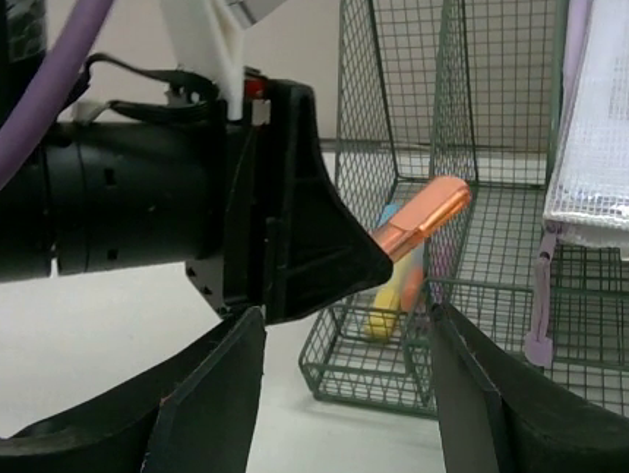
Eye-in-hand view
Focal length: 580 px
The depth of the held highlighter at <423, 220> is 31cm.
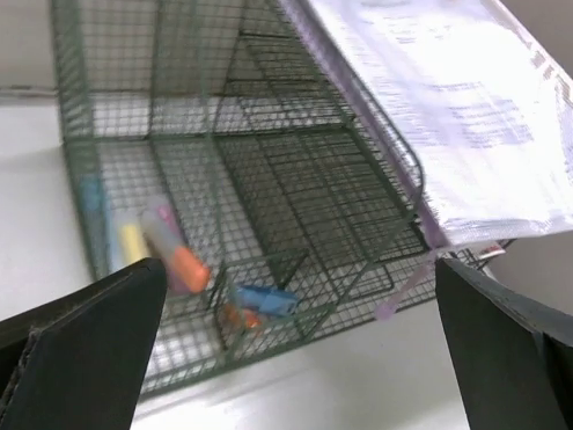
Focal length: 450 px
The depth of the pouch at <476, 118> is 39cm.
